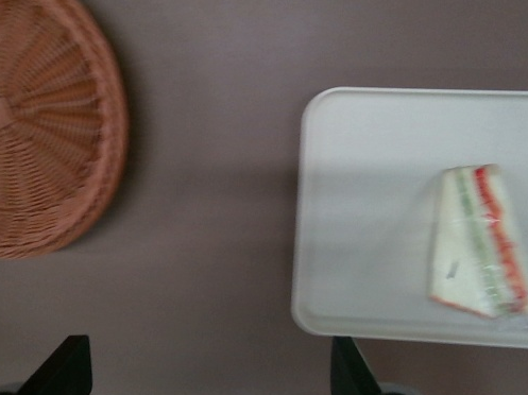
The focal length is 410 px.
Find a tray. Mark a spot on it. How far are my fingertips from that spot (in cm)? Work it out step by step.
Where the fingertips would meet: pixel (214, 341), depth ~ 16.3 cm
Tray: pixel (377, 146), depth ~ 40.7 cm
Ahead = object depth - fingertip depth = 40.7 - 16.3 = 24.4 cm
Right of the fingertips ~ 14.3 cm
Down from the fingertips ~ -11.5 cm
Distance = sqrt(ahead**2 + right**2 + down**2) = sqrt(24.4**2 + 14.3**2 + (-11.5)**2) = 30.5 cm
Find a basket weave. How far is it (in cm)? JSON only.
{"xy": [14, 107], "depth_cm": 41.9}
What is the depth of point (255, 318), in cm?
47.5
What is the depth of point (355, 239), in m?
0.436
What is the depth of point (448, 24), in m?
0.373
